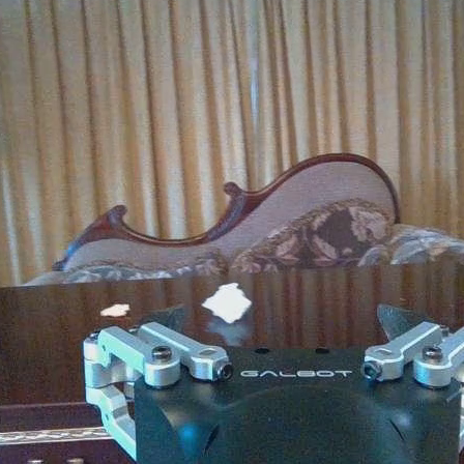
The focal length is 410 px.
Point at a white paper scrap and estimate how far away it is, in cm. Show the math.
Location: (229, 303)
Edge pixels: (216, 291), (242, 316)
Size in pixels = sqrt((242 - 216)^2 + (316 - 291)^2) = 36 px
Actual size: about 5.1 cm
Depth = focal length * actual size / size in pixels = 410 * 5.1 / 36 = 58.1 cm
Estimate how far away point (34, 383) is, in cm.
41.7
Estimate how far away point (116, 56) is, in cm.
239.9
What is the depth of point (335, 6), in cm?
242.3
